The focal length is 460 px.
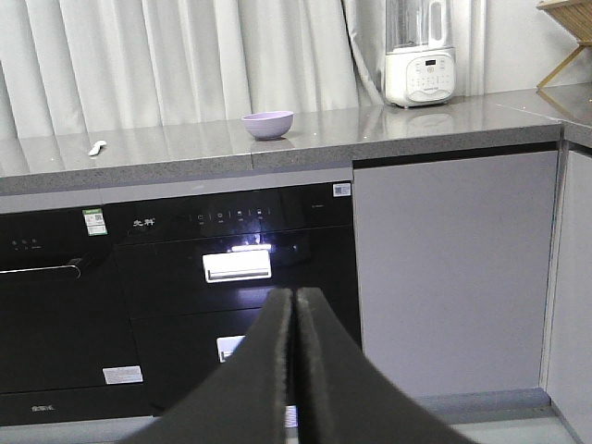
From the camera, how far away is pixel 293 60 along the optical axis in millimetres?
1588

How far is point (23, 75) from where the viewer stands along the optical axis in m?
1.613

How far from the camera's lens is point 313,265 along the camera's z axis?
1.140 metres

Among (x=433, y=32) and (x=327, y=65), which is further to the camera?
(x=327, y=65)

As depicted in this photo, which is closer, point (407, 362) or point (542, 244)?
point (542, 244)

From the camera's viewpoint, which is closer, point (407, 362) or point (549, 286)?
point (549, 286)

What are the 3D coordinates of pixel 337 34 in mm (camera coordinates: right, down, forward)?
(143, -585, 1551)

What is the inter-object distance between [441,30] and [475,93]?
0.301 meters

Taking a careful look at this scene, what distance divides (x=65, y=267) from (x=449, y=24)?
4.092 ft

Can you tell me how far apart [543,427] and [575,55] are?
3.756ft

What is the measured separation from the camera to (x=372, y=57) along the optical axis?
161.8 centimetres

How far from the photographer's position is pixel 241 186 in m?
1.072

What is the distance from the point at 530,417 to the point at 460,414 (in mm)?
192

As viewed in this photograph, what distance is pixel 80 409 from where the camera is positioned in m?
1.288

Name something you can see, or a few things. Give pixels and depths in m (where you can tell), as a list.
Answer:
- bowl [266, 125]: 1.122 m
- spoon [97, 147]
- white blender [418, 55]: 1.371 m
- wooden rack [569, 22]: 1.399 m

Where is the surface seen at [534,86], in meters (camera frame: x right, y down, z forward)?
(0.819, -0.420, 1.589)

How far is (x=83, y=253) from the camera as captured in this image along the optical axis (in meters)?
1.131

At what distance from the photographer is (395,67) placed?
1.422 meters
